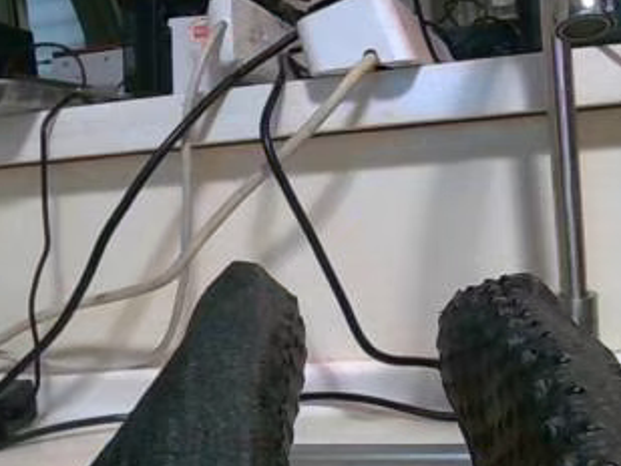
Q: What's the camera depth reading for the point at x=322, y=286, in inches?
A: 22.9 inches from the camera.
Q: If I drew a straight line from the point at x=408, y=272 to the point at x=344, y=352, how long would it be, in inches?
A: Looks like 3.0 inches.
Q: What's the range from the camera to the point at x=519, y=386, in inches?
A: The point at x=519, y=386 sits about 3.1 inches away.
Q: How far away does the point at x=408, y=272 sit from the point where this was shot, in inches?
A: Somewhere near 22.1 inches.
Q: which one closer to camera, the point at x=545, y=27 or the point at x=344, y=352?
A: The point at x=545, y=27 is closest.
